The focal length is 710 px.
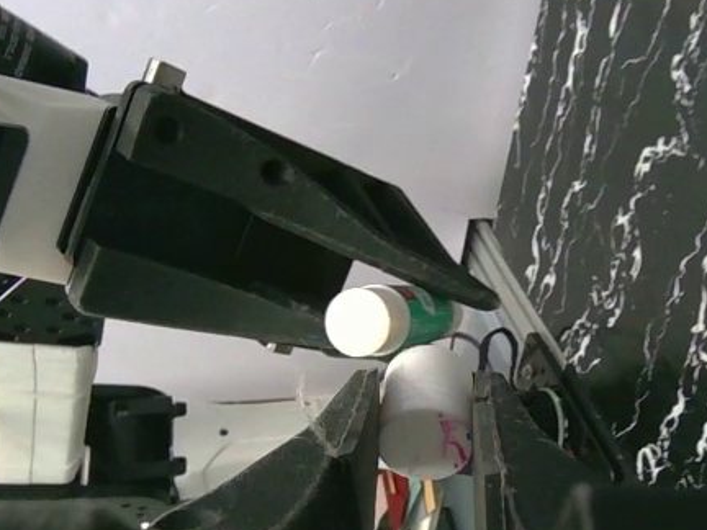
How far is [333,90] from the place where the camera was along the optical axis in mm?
755

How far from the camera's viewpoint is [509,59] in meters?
0.752

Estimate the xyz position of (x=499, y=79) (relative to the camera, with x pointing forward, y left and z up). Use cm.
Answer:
(77.0, -16.2, 20.3)

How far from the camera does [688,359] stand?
45.3 centimetres

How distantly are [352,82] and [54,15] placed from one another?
273 millimetres

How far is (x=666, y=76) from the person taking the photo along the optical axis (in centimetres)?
47.8

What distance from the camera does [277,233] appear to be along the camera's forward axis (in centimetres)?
25.7

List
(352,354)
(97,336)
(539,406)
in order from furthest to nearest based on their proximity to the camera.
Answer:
(539,406) → (97,336) → (352,354)

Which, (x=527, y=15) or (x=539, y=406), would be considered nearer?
(x=539, y=406)

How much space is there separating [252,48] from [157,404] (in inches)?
14.17

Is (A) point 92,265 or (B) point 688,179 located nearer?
(A) point 92,265

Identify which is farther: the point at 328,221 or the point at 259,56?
the point at 259,56

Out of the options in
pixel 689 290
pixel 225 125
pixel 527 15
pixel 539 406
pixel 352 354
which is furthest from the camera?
pixel 527 15

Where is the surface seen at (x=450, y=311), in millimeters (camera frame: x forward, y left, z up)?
(226, -32, -15)

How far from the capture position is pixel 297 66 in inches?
29.01

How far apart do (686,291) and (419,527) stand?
0.748 meters

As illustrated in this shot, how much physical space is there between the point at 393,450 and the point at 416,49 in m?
0.661

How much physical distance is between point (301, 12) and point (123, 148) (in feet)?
1.746

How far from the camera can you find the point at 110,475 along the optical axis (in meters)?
0.527

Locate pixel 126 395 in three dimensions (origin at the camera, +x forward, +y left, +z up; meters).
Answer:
(0.556, 0.165, -0.098)

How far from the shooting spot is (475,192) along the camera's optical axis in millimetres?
845

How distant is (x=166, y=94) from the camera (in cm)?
21.6

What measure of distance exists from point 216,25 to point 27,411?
16.41 inches
